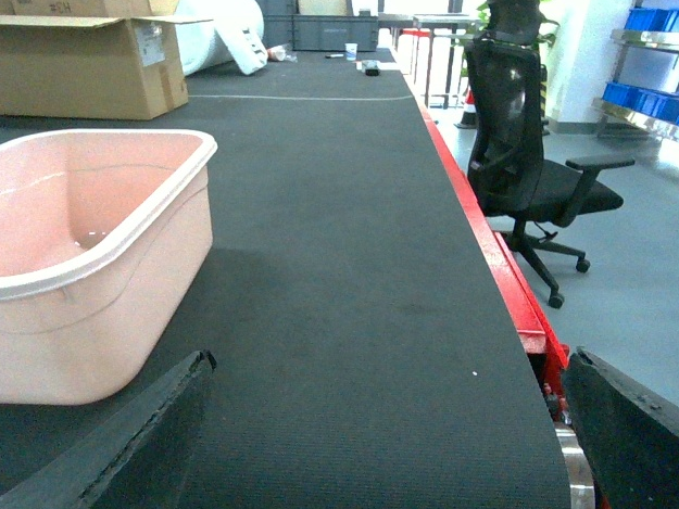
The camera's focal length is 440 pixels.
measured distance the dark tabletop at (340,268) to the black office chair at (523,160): 53.7 inches
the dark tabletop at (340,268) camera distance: 21.4 inches
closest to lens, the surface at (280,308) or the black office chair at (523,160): The surface at (280,308)
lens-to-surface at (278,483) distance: 12.2 inches
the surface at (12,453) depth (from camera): 12.7 inches
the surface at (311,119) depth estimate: 47.9 inches
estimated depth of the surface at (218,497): 12.0 inches
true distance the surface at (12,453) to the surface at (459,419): 13.4 inches
